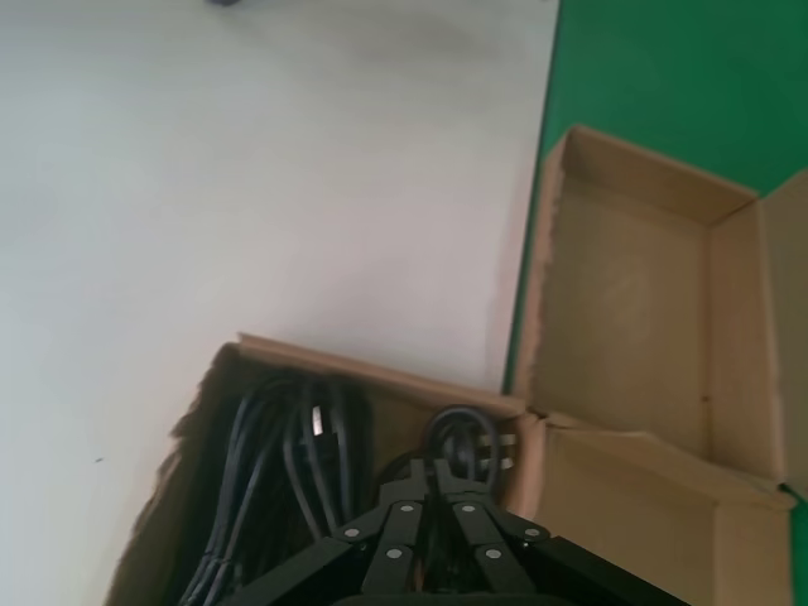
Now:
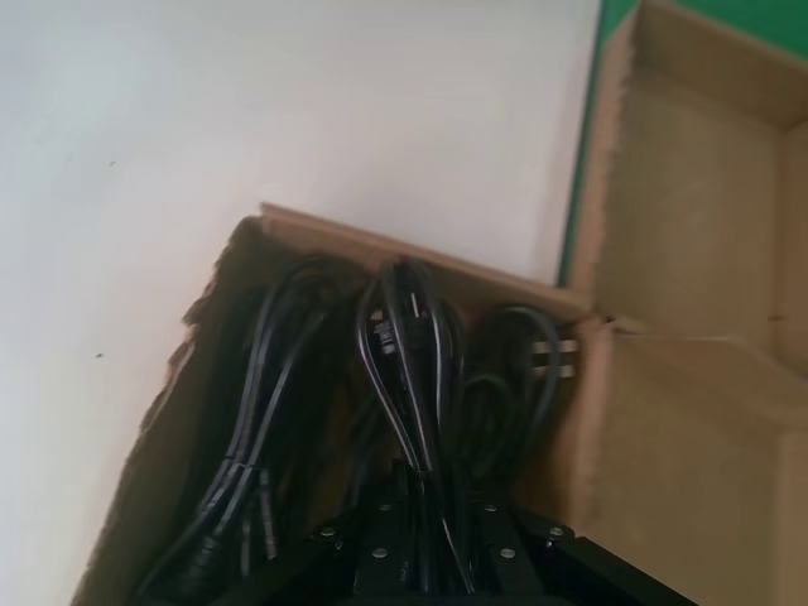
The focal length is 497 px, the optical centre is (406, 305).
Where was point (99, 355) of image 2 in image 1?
[98, 460]
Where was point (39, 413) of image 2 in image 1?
[43, 515]
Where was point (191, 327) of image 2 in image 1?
[177, 440]
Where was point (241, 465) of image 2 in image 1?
[218, 560]
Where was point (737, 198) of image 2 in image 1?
[669, 290]
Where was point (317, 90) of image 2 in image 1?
[292, 215]
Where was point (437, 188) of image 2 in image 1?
[396, 297]
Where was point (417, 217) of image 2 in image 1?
[378, 324]
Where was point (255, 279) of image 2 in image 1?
[235, 389]
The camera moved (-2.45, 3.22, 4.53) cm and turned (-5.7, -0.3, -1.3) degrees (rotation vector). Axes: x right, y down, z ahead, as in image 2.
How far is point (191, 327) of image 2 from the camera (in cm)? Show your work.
In image 1: (177, 440)
Lens distortion: small
Without the rotation = (177, 440) rotated by (5.7, 0.3, 1.3) degrees = (183, 383)
Parallax in y = 383 - 327 = 56 px
Pixels from centre = 383 - 305 = 78 px
Depth = (focal length × move down - pixels from centre × move ahead) / parallax = (497 × 3.22 - 78 × 4.53) / 56 = (1600.34 - 353.34) / 56 = 1247 / 56 = 22.3 cm
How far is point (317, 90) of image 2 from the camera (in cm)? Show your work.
In image 1: (292, 215)
Lens distortion: small
Without the rotation = (292, 215) rotated by (5.7, 0.3, 1.3) degrees = (295, 160)
Parallax in y = 160 - 90 = 70 px
Pixels from centre = 160 - 305 = -145 px
Depth = (focal length × move down - pixels from centre × move ahead) / parallax = (497 × 3.22 - (-145) × 4.53) / 70 = (1600.34 - (-656.85)) / 70 = 2257.19 / 70 = 32.2 cm
